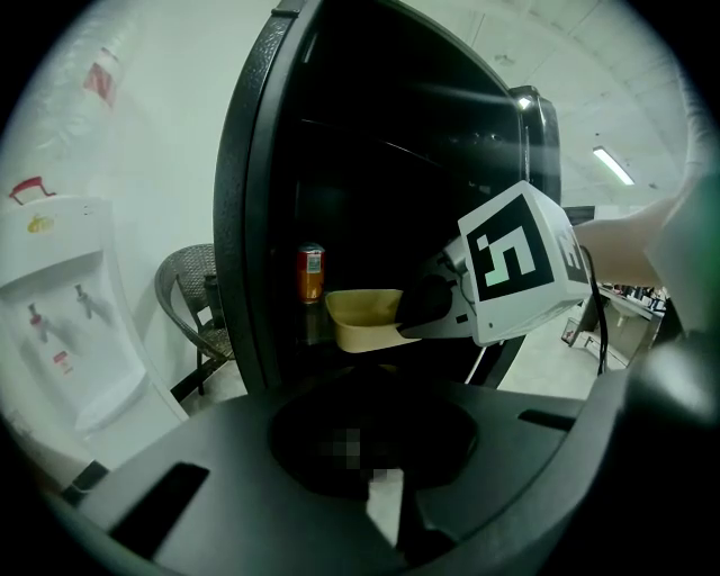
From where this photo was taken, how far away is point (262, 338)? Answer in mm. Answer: Its depth is about 114 mm.
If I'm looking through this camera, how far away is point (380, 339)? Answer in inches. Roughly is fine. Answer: Roughly 9 in from the viewpoint.
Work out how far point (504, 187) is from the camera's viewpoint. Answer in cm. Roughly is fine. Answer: I'd estimate 20 cm.
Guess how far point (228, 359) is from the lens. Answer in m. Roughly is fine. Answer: The depth is 0.41 m.
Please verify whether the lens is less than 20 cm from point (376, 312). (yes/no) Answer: no
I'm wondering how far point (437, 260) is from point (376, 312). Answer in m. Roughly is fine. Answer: The distance is about 0.17 m.
